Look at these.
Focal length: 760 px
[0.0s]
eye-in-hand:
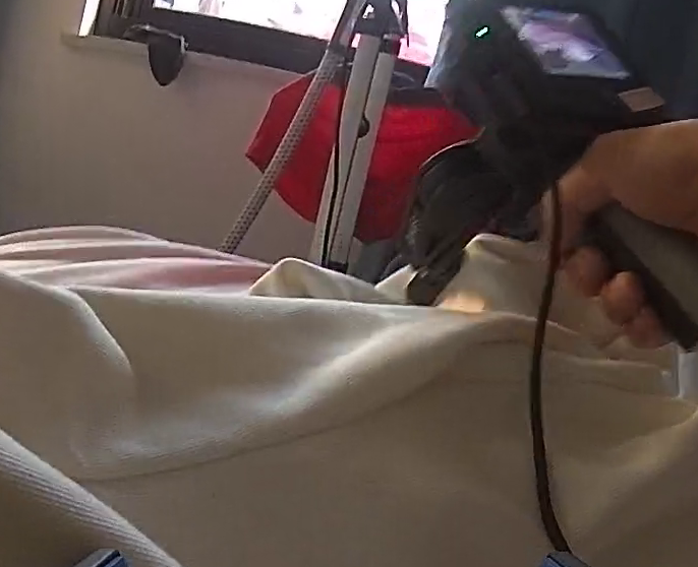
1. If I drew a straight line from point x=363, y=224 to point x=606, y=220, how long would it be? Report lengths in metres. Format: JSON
{"result_m": 1.08}
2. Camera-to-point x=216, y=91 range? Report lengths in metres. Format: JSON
{"result_m": 1.67}
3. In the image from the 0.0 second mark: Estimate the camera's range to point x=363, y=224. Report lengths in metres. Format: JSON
{"result_m": 1.40}
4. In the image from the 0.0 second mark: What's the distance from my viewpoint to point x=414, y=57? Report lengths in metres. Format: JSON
{"result_m": 1.65}
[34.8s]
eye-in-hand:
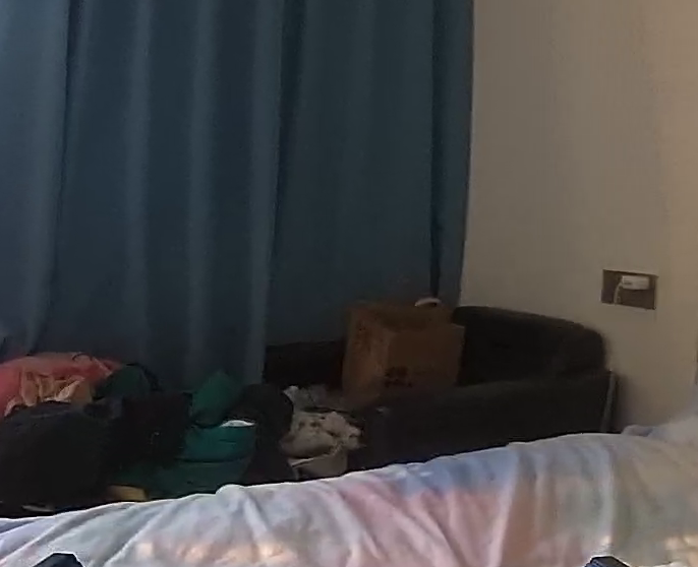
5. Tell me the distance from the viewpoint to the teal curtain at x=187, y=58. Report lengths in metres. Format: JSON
{"result_m": 1.91}
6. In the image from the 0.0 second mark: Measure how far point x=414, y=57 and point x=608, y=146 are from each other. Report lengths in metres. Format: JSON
{"result_m": 1.41}
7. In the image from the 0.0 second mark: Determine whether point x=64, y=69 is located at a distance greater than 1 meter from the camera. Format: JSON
{"result": true}
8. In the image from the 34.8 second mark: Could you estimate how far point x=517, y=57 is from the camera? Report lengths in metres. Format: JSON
{"result_m": 2.09}
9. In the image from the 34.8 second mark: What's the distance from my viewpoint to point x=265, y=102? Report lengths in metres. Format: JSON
{"result_m": 2.00}
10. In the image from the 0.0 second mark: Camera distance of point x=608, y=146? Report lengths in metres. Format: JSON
{"result_m": 0.32}
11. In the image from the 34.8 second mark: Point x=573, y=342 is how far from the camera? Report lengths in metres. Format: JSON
{"result_m": 1.88}
